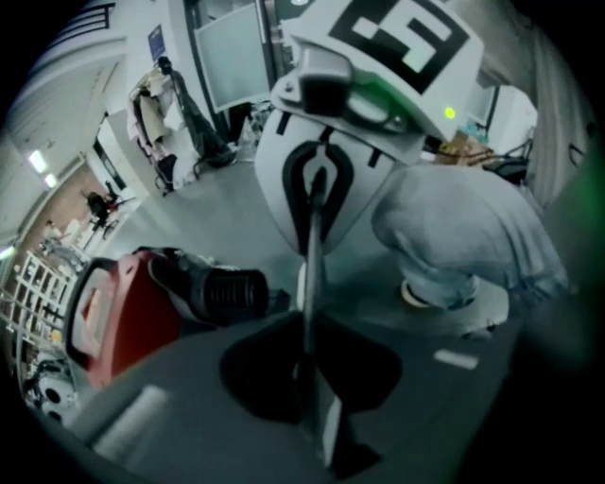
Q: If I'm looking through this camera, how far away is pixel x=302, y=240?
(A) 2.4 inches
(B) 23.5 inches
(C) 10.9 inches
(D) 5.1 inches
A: D
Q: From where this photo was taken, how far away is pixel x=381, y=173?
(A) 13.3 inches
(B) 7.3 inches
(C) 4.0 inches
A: C
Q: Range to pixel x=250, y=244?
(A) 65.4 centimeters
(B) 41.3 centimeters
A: A
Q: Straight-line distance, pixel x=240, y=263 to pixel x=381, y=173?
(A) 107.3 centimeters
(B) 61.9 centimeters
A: B
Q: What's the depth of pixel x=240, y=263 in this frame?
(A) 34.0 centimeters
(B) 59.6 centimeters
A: B
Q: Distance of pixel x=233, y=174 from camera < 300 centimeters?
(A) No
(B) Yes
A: B
